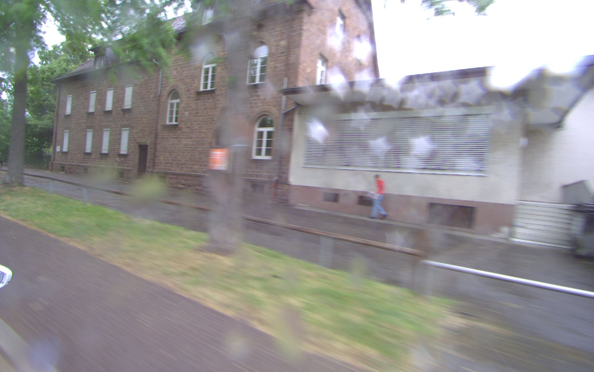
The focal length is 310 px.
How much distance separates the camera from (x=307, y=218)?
10.7 meters

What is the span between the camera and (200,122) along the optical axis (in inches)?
728

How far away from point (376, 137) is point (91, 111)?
24.7 m

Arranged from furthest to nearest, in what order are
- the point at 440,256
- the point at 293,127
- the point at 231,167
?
the point at 293,127 → the point at 440,256 → the point at 231,167

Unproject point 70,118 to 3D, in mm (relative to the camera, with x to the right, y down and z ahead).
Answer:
(-20595, -6581, 27596)

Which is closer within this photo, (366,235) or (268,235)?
(268,235)

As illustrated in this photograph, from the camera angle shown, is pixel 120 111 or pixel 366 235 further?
pixel 120 111

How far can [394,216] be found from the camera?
40.0ft

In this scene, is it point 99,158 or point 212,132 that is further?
point 99,158

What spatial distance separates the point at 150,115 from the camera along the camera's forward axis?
69.5 ft

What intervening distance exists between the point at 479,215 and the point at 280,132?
9269 mm

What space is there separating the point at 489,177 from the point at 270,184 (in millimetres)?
9310

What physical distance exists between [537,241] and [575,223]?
1104 mm

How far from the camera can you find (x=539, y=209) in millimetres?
10798

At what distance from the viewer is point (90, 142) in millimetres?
25498

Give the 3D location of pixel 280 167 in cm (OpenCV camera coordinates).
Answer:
(-90, -130, 1522)

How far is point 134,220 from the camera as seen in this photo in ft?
22.8

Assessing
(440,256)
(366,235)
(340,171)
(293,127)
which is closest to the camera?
(440,256)

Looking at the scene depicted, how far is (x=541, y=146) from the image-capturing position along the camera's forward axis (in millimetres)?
13793

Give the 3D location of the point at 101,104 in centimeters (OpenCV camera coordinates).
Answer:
(-1605, -706, 2482)

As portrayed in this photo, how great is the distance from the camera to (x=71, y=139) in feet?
89.9

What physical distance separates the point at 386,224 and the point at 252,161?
8.06 meters

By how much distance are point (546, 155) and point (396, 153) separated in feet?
24.0
